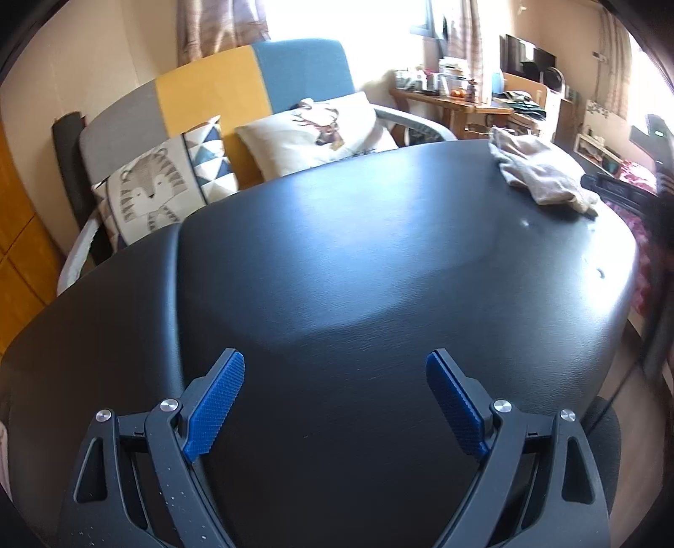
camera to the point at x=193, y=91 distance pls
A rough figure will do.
approx. 64 centimetres
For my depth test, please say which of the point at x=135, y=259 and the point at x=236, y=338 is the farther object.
the point at x=135, y=259
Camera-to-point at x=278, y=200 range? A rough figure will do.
approx. 35 centimetres
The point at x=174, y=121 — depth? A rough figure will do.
approx. 66 centimetres
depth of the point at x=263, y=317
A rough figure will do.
approx. 21 centimetres
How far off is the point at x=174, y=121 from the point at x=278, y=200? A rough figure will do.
approx. 73 centimetres
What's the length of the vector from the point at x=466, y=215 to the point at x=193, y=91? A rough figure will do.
approx. 96 centimetres
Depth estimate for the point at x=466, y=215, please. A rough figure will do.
approx. 27 centimetres
